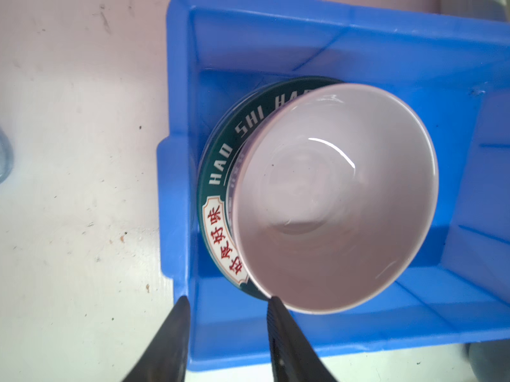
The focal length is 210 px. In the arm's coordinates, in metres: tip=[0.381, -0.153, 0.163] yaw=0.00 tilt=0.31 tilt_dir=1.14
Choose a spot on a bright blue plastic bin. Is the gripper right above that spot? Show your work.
Bright blue plastic bin: at (456, 65)
Where the gripper would land: (211, 227)
Offset right in the image: about 0.206 m
Offset up in the image: about 0.128 m
Image right, in the arm's axes = (cos(yaw), sin(yaw)) = (cos(0.00), sin(0.00)) = (1.000, 0.000)
Image up, in the arm's axes = (-sin(yaw), cos(yaw)) = (0.000, 1.000)
Move = offset right * image right + offset up * image up = 0.206 * (1.000, 0.000) + 0.128 * (0.000, 1.000) = (0.206, 0.128) m
Goal = tip + move = (0.381, -0.153) + (0.206, 0.128) = (0.587, -0.025) m
Distance to move = sqrt(0.206^2 + 0.128^2) = 0.243 m
Lined up (within 0.02 m)? 0.243 >= 0.02, so no
